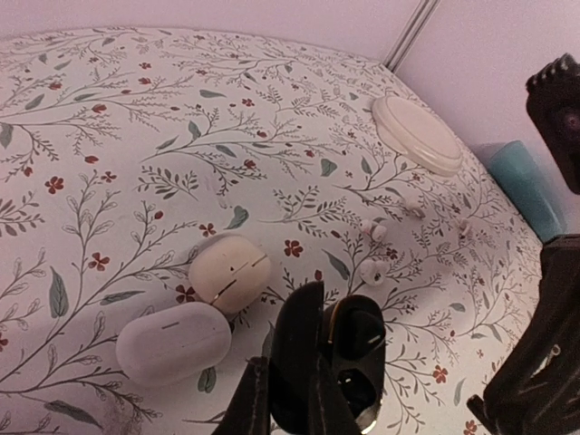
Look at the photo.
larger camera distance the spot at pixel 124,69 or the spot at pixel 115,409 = The spot at pixel 124,69
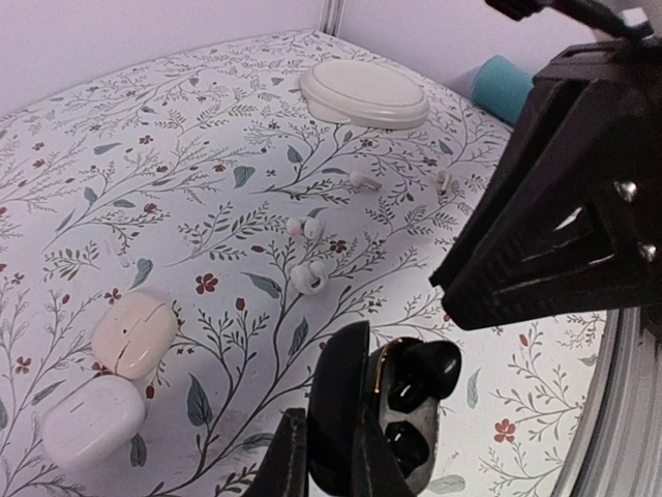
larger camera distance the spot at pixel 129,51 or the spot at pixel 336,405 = The spot at pixel 129,51
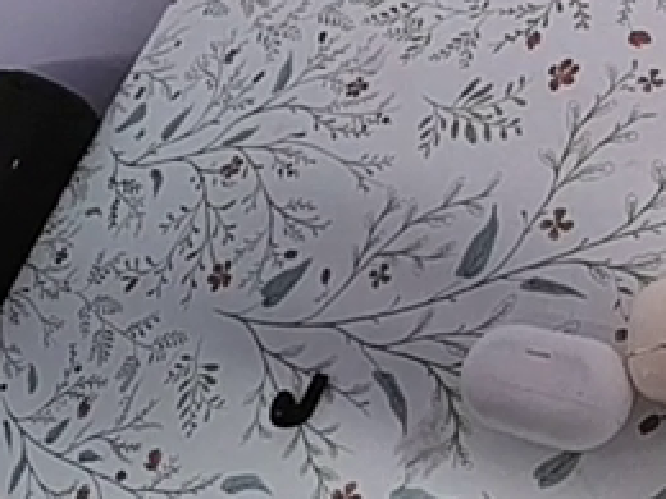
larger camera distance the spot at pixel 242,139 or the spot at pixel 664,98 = The spot at pixel 242,139
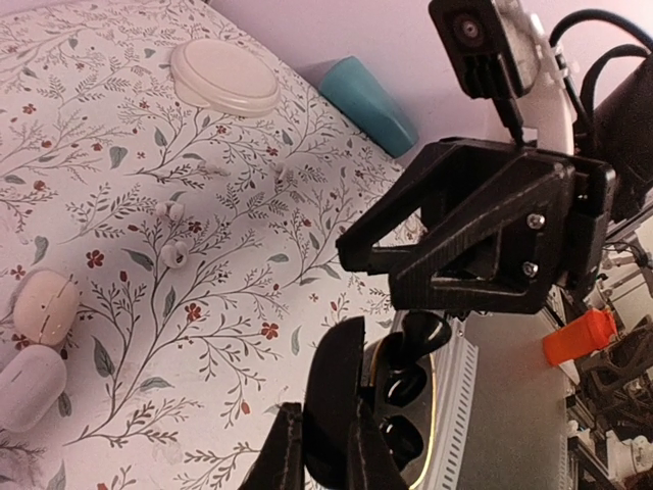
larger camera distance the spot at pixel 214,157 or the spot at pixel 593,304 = The spot at pixel 593,304
